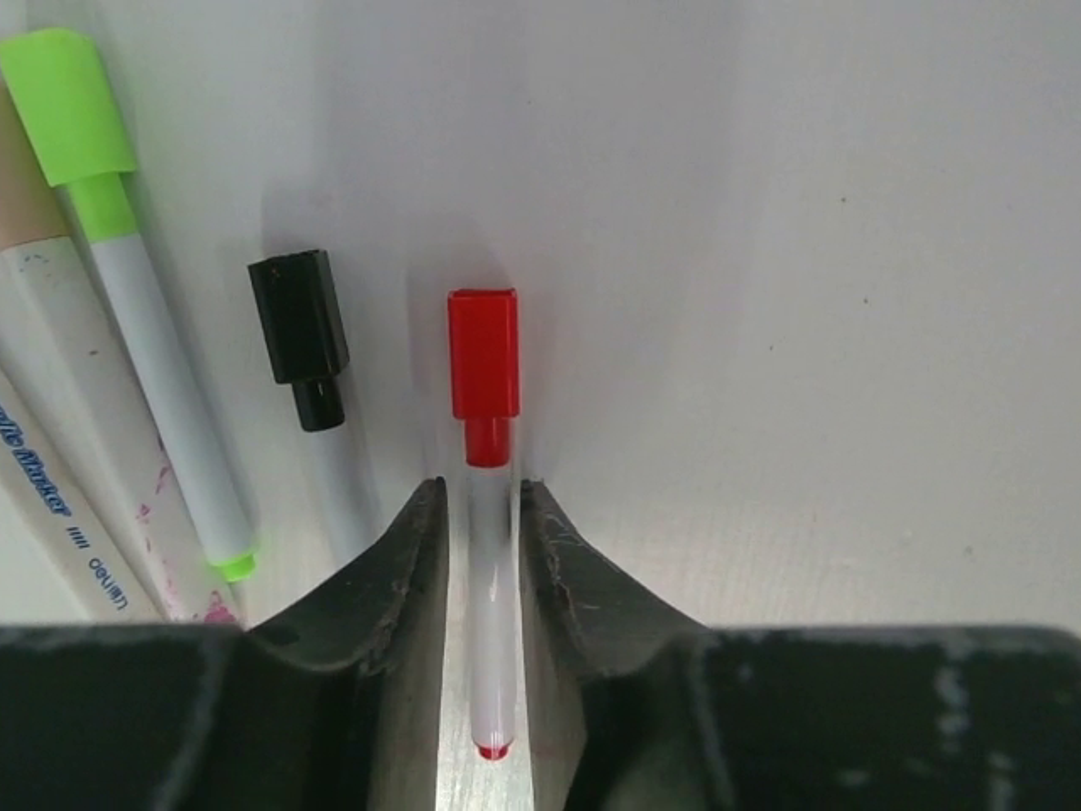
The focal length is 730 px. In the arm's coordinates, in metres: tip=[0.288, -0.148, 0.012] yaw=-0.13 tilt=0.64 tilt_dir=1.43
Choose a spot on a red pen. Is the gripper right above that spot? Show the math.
Red pen: pixel (492, 583)
Spot straight below the gripper: (484, 491)
Error right in the image ~ 0.002 m
Error up in the image ~ -0.022 m
Image right, in the arm's axes = (cos(yaw), sin(yaw)) = (cos(-0.13), sin(-0.13)) = (0.992, -0.130)
Image up, in the arm's axes = (-sin(yaw), cos(yaw)) = (0.130, 0.992)
Move = error right * image right + error up * image up = 0.002 * (0.992, -0.130) + (-0.022) * (0.130, 0.992) = (-0.001, -0.022) m
New position = tip + move = (0.288, -0.148) + (-0.001, -0.022) = (0.287, -0.170) m
Length of the move = sqrt((-0.001)**2 + (-0.022)**2) = 0.022 m
Lined up (within 0.02 m)? 0.022 >= 0.02, so no
